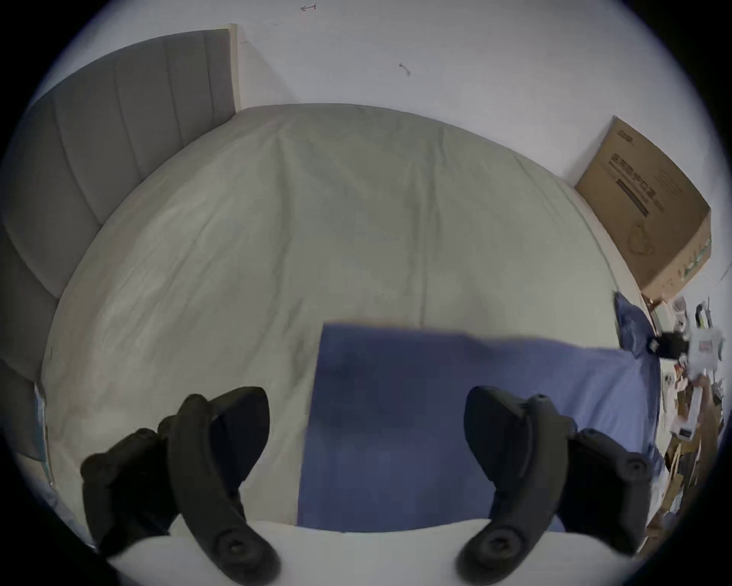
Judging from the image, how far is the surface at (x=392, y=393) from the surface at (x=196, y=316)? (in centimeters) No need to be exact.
16 cm

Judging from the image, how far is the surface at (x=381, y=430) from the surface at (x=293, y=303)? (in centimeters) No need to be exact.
11 cm

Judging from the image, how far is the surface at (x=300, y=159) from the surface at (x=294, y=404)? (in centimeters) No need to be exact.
32 cm

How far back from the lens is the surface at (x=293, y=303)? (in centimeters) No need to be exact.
16 cm

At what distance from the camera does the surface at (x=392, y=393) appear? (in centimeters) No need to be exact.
13 cm

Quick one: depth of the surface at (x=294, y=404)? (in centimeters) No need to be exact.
12 cm

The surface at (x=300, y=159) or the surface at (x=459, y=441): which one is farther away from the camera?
The surface at (x=300, y=159)

